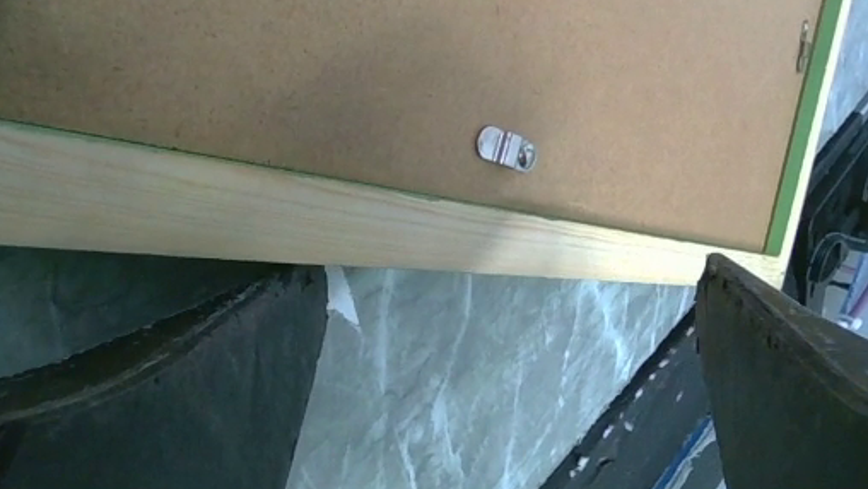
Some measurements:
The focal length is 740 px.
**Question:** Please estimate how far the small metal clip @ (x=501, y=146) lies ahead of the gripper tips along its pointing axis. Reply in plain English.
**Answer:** Counting only the direction the gripper points, the small metal clip @ (x=501, y=146) is ahead of the jaw tips by 0.036 meters.

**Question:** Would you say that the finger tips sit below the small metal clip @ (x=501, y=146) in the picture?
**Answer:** Yes.

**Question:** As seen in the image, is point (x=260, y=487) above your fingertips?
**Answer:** No.

